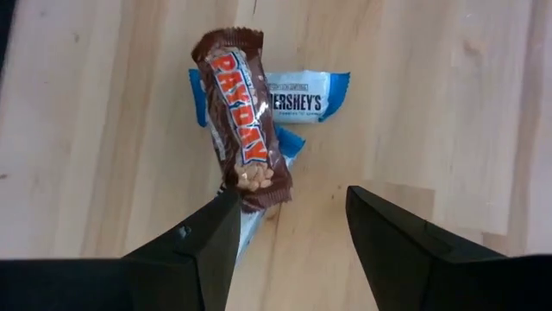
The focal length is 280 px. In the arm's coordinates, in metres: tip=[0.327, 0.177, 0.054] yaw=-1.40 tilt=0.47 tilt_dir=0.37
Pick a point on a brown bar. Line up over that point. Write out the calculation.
Brown bar: pixel (246, 121)
Going straight down, the gripper lands at: (302, 196)
Offset right in the image ≈ -0.027 m
Offset up in the image ≈ 0.037 m
Image right, in the arm's axes = (cos(yaw), sin(yaw)) = (cos(-1.40), sin(-1.40)) = (0.170, -0.985)
Image up, in the arm's axes = (-sin(yaw), cos(yaw)) = (0.985, 0.170)
Move = offset right × image right + offset up × image up = -0.027 × (0.170, -0.985) + 0.037 × (0.985, 0.170) = (0.032, 0.033) m
New position = tip + move = (0.327, 0.177) + (0.032, 0.033) = (0.359, 0.210) m
Length of the move = √(0.032² + 0.033²) = 0.046 m
Lined up to begin with (within 0.02 m)? 0.046 ≥ 0.02, so no
